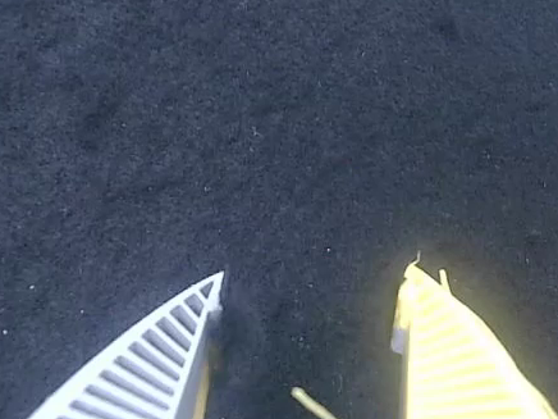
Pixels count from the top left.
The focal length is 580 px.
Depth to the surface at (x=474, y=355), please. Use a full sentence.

The distance from the camera to the surface at (x=474, y=355) is 0.103 meters.

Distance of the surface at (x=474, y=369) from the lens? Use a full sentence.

In camera coordinates, the surface at (x=474, y=369) has a depth of 0.100 meters.

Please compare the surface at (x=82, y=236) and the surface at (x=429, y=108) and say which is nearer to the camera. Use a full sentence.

Of the surface at (x=82, y=236) and the surface at (x=429, y=108), the lower depth value goes to the surface at (x=82, y=236).

